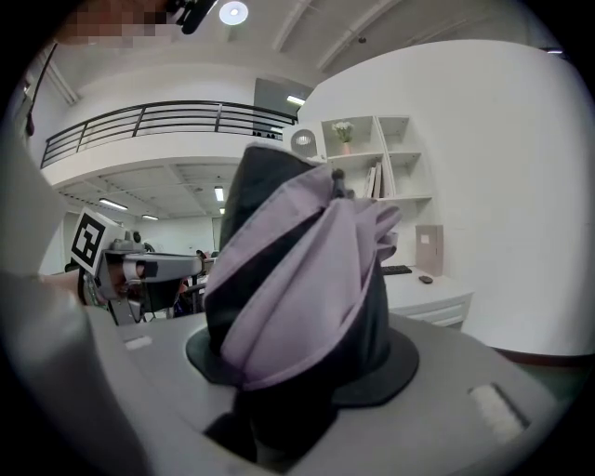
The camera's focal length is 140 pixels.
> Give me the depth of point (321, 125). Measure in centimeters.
84.6
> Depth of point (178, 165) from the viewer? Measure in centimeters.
205.9
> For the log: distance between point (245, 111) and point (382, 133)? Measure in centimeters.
272.8
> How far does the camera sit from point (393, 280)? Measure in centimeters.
76.0
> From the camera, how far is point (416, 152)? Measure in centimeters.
70.6
